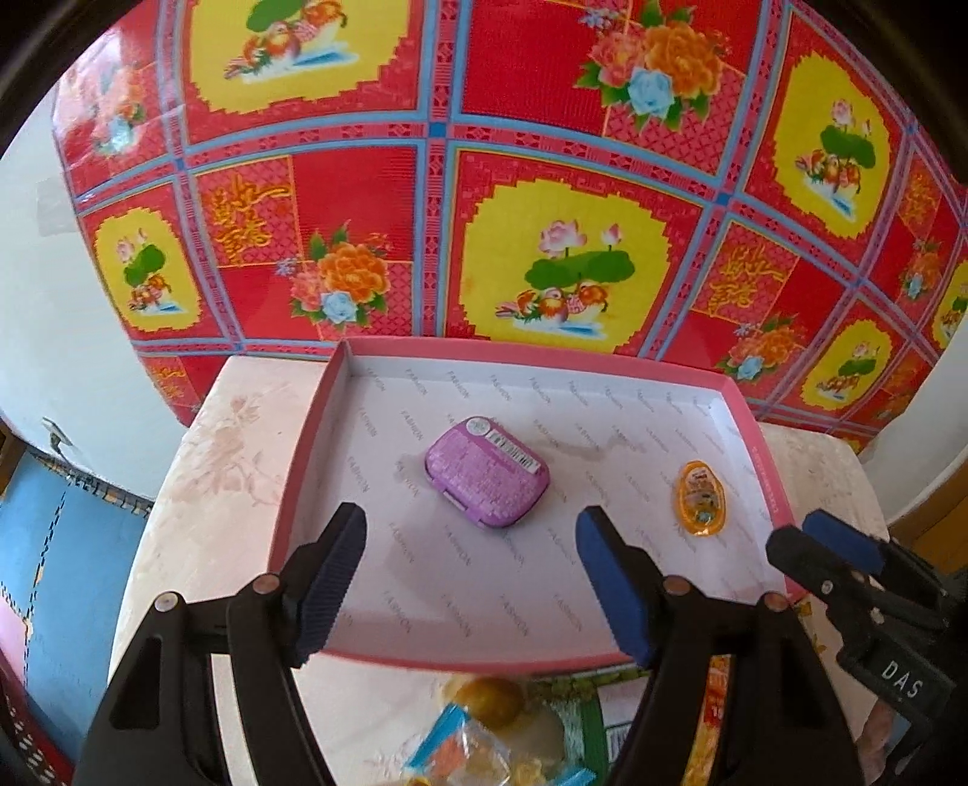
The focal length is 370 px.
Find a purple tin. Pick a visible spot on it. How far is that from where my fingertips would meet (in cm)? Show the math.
Where the fingertips would meet: at (468, 508), depth ≈ 13.1 cm
Purple tin: at (475, 465), depth ≈ 17.9 cm
Ahead = object depth - fingertip depth = 17.9 - 13.1 = 4.8 cm
Right of the fingertips ≈ 0.4 cm
Down from the fingertips ≈ -0.9 cm
Straight-line distance = √(ahead² + right² + down²) = √(4.8² + 0.4² + (-0.9)²) = 4.9 cm
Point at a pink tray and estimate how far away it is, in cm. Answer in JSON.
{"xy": [441, 593], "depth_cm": 15.5}
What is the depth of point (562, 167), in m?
0.139
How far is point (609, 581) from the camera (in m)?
0.082
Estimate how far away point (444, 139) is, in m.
0.132
